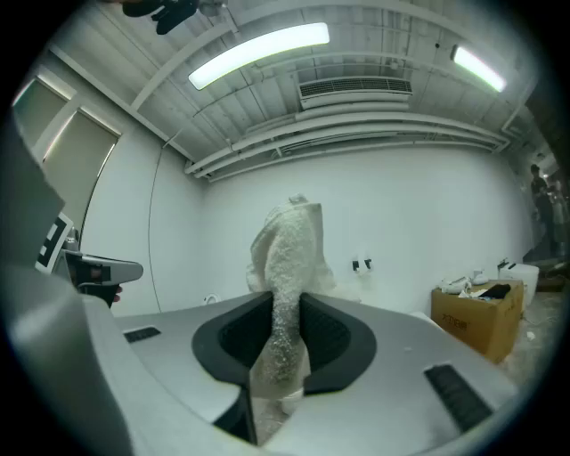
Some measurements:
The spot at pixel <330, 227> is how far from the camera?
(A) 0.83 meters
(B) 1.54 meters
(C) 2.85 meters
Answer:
B
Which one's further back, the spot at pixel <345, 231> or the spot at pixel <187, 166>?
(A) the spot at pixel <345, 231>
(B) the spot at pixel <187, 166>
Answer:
B
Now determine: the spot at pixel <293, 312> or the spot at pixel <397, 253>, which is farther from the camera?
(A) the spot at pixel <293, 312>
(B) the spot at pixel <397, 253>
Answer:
B
